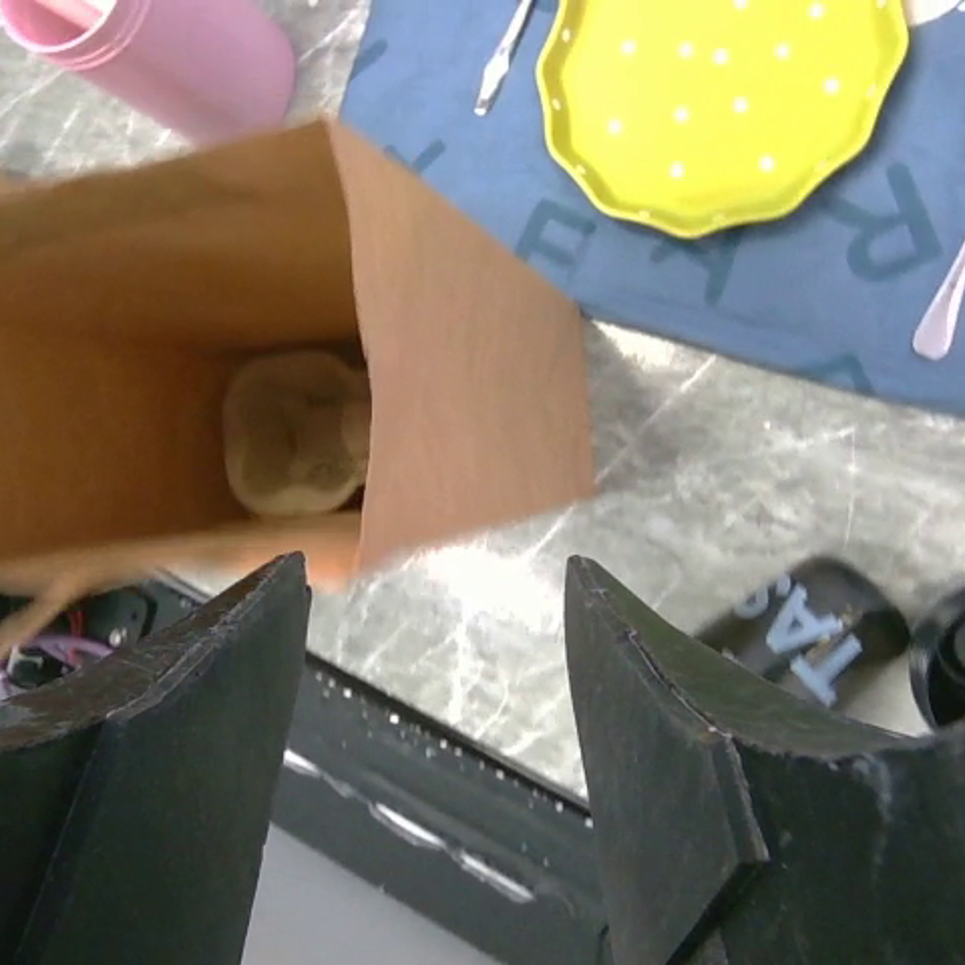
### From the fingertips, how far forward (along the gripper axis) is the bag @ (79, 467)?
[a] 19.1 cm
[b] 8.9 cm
[a] 19.1 cm

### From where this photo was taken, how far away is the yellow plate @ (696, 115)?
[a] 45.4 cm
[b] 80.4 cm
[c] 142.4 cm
[a] 45.4 cm

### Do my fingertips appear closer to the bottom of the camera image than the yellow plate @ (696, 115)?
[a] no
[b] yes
[b] yes

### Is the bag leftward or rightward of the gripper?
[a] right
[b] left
[b] left

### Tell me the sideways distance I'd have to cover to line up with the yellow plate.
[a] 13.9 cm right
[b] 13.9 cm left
[a] 13.9 cm right

